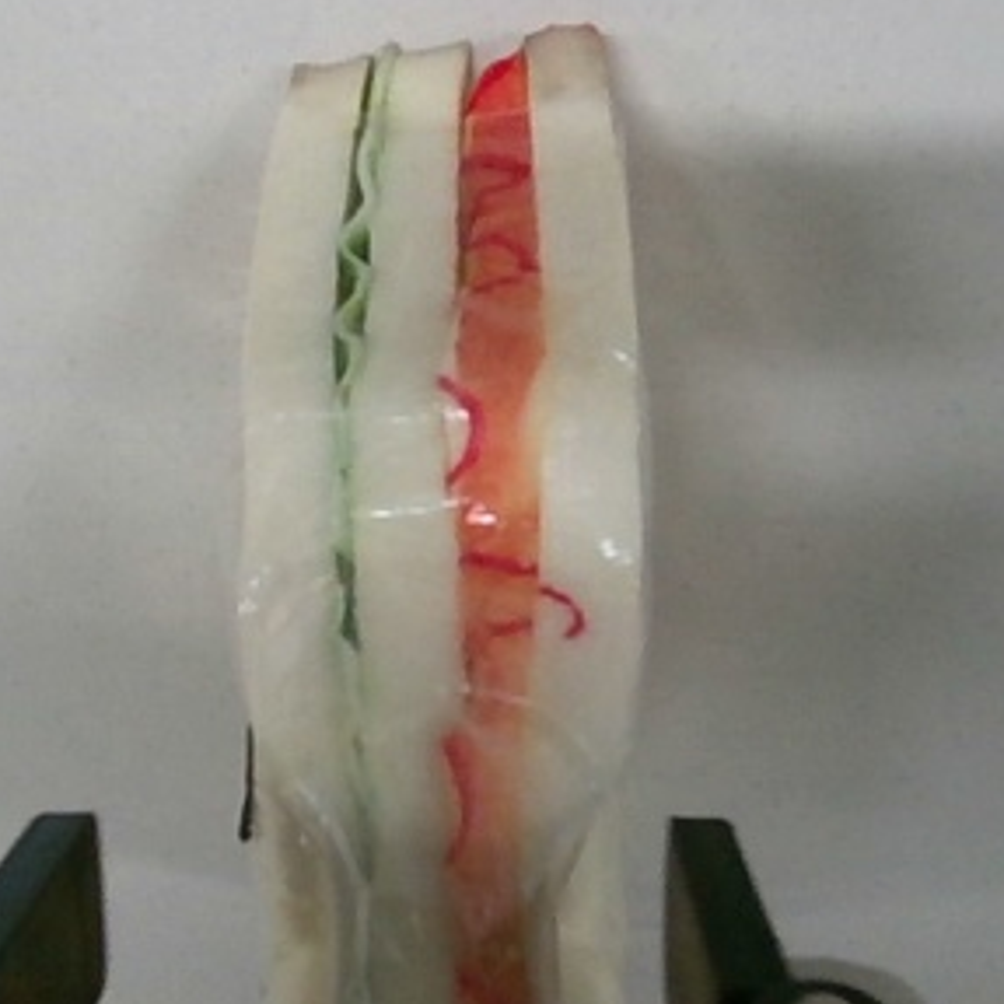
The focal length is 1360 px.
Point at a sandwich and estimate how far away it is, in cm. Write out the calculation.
Position in the image: (439, 620)
Edges: (239, 640), (641, 640)
Span in pixels = 641 - 239 = 402 px
True span ≈ 4.6 cm
Distance from the camera = focal length · true span / span in pixels = 1360 · 4.6 / 402 = 15.6 cm
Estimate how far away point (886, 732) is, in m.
0.232
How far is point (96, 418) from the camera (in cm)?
22.2
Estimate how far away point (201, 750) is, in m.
0.242
